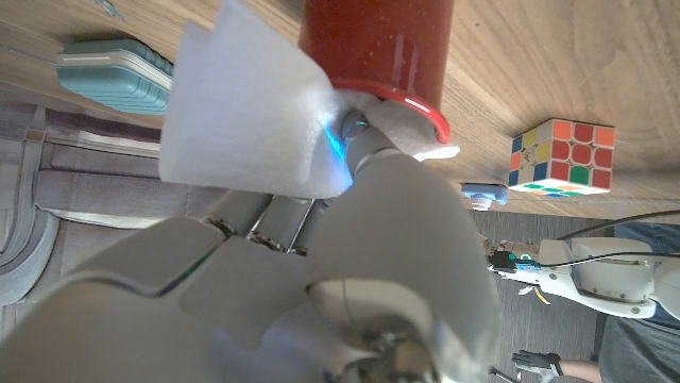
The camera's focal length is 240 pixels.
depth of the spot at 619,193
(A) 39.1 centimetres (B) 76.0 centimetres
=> (A)
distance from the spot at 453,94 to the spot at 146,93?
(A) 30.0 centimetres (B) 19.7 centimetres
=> (A)
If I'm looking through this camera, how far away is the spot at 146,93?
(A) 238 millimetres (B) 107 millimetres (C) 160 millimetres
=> (A)
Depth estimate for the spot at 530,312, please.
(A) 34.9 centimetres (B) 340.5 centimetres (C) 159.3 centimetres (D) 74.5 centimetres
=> (C)
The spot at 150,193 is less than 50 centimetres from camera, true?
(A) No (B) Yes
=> (A)
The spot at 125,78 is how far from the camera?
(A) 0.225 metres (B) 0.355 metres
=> (A)
